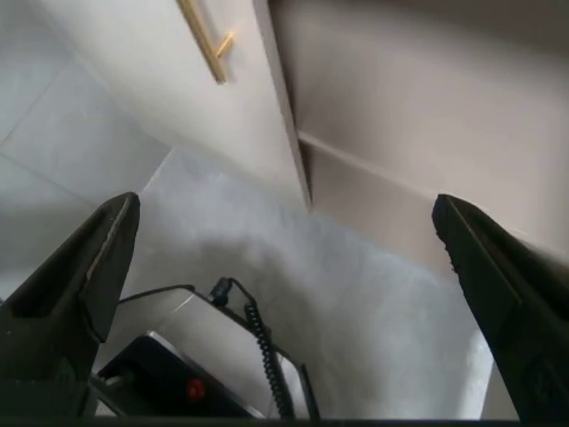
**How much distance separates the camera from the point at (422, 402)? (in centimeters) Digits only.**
72.9

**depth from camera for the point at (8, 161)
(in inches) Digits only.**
26.3

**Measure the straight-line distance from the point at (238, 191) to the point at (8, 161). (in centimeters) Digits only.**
47.5

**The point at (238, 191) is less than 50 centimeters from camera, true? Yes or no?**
no

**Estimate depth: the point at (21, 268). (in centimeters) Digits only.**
78.7

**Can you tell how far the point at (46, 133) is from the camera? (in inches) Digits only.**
27.9

